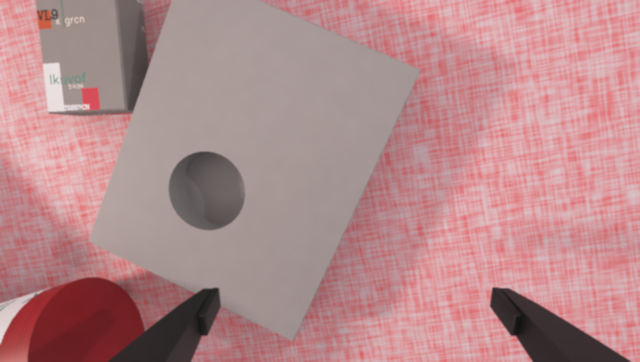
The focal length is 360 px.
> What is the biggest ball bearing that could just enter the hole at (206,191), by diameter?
~0.036 metres.
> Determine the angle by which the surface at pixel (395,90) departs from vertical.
~90°.
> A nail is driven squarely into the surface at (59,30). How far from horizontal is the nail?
~90°.
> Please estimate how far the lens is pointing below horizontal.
~81°.
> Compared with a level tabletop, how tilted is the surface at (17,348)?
~33°.
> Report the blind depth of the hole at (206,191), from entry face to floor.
~0.017 metres.
